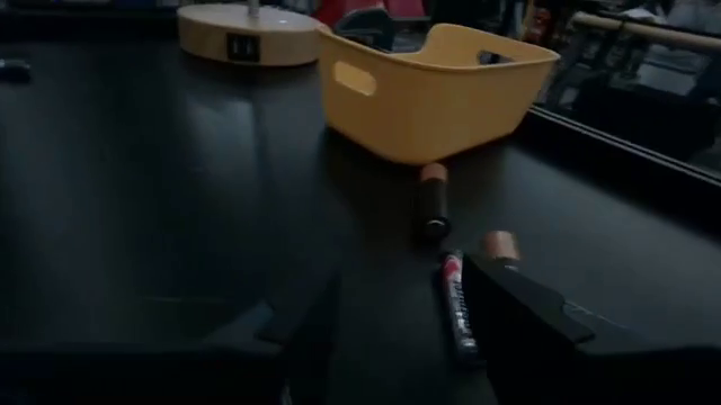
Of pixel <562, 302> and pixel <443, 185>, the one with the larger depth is pixel <443, 185>.
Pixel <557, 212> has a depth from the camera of 20.1 cm.
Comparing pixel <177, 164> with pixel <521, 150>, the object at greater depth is pixel <521, 150>.
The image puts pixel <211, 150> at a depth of 19.8 cm.
